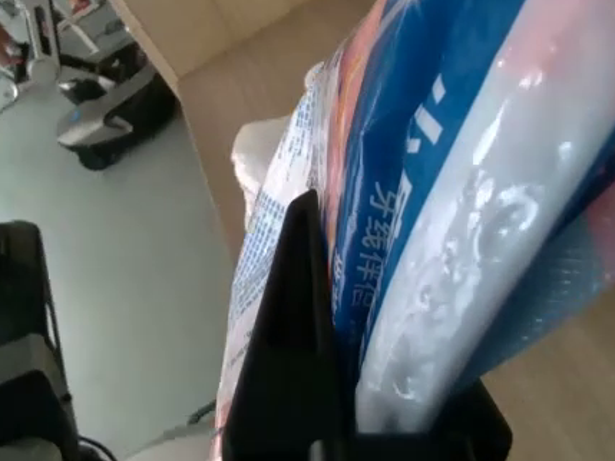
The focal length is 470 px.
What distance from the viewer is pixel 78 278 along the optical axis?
1721 mm

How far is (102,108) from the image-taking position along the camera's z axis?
1786 millimetres

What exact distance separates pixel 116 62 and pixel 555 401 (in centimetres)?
195.5

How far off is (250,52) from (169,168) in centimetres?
117.3

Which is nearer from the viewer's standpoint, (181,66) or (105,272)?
(181,66)

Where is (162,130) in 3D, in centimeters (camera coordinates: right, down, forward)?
(-62.9, -43.3, 201.4)

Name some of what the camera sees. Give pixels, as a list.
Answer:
- packet [505, 225]

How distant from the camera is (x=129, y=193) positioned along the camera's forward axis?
188.2 centimetres

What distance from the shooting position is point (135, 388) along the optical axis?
1396 mm

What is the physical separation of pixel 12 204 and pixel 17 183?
0.126 m

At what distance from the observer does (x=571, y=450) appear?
0.375m

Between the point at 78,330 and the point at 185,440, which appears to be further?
the point at 78,330

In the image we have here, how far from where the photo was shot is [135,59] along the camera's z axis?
189.1 cm

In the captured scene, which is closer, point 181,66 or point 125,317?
point 181,66

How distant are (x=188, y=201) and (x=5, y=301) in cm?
121.3

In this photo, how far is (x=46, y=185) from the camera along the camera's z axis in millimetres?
2088

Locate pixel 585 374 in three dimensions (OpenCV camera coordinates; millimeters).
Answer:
(235, 122, 403)

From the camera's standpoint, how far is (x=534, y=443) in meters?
0.381
